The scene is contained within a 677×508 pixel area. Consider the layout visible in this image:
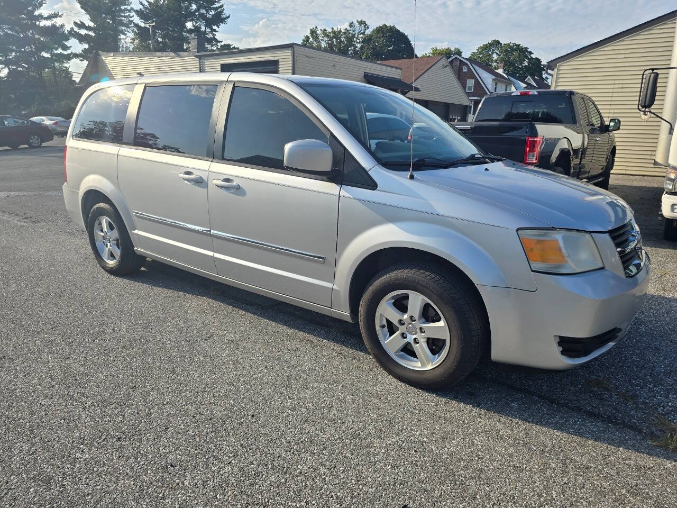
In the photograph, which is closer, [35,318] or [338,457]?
[338,457]

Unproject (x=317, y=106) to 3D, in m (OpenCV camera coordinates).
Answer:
(-0.14, -1.00, 3.28)

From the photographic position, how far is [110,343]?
355 centimetres

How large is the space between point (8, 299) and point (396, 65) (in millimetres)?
32765

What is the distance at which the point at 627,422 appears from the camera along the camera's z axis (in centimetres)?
263

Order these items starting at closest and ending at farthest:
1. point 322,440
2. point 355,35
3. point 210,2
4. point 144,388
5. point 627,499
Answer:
point 627,499 → point 322,440 → point 144,388 → point 210,2 → point 355,35

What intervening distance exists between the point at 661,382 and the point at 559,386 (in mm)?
631

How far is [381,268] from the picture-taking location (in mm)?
3111

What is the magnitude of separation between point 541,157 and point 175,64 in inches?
1028

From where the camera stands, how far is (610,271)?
2637 millimetres

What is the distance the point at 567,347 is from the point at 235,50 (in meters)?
22.7

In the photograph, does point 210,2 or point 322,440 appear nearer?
point 322,440

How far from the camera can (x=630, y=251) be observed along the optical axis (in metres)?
2.88

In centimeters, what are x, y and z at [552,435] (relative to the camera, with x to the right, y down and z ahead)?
(112, 95, 254)

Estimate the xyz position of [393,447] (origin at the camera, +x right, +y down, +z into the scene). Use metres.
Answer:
(0.28, 0.97, 2.44)

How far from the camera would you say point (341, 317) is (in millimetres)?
3291

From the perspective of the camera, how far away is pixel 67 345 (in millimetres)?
3512

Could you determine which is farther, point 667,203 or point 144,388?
point 667,203

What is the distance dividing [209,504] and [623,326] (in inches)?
93.1

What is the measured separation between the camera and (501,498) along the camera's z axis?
6.95 feet

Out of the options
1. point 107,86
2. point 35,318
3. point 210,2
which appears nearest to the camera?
point 35,318

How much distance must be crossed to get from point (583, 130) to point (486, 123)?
1.76 meters

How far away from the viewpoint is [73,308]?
419 centimetres
